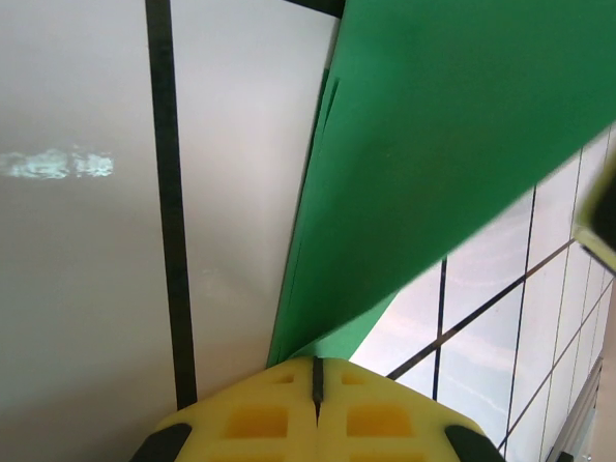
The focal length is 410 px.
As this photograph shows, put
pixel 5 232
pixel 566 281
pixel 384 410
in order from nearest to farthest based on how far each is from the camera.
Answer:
pixel 5 232 < pixel 384 410 < pixel 566 281

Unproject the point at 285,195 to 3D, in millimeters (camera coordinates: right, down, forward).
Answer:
(-5, -7, 84)

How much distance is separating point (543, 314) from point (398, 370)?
18.3cm

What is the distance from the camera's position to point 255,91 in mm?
75

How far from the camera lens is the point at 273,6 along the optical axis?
75 mm

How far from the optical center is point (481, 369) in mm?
190

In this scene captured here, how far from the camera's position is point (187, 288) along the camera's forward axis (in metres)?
0.07

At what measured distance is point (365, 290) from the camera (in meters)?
0.09

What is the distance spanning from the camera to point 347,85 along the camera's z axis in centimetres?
8.8

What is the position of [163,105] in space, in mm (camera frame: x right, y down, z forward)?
(-22, -19, 63)

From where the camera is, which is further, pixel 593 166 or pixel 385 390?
pixel 593 166

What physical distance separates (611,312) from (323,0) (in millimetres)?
623

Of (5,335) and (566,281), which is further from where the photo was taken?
(566,281)

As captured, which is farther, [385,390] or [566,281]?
[566,281]

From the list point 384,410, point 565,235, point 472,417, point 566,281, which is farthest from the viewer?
point 566,281

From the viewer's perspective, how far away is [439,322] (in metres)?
0.15

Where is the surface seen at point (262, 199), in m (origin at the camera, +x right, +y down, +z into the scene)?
(-0.009, -0.006, 0.080)

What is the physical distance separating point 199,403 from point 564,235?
284 mm

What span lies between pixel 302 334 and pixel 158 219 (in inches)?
1.70

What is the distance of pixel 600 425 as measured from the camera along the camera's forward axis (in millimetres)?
578

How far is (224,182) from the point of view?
0.07 metres

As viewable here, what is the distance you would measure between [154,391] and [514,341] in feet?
0.69
